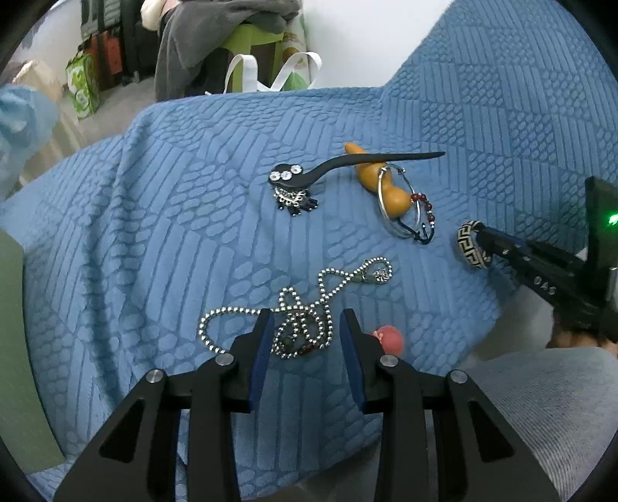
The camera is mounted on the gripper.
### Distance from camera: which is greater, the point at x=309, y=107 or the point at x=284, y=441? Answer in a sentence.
Between the point at x=309, y=107 and the point at x=284, y=441, the one lying at greater depth is the point at x=309, y=107.

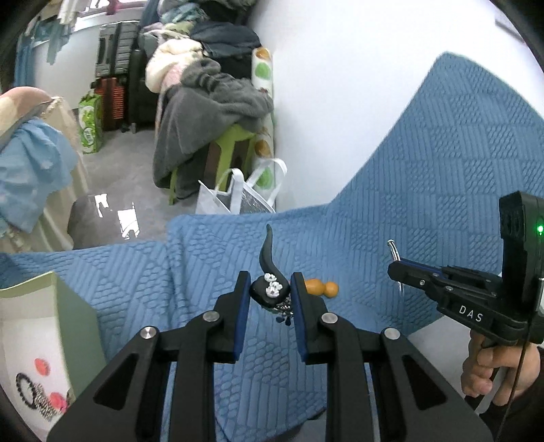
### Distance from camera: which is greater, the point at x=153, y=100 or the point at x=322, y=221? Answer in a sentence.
Between the point at x=153, y=100 and the point at x=322, y=221, the one lying at greater depth is the point at x=153, y=100.

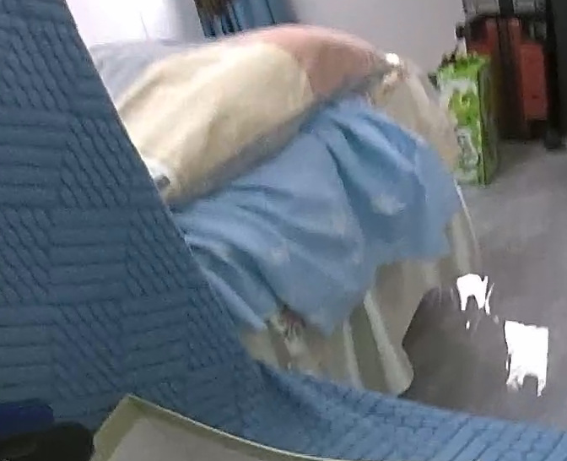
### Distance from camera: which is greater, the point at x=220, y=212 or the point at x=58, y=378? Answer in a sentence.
Between the point at x=220, y=212 and the point at x=58, y=378, the one lying at greater depth is the point at x=220, y=212.

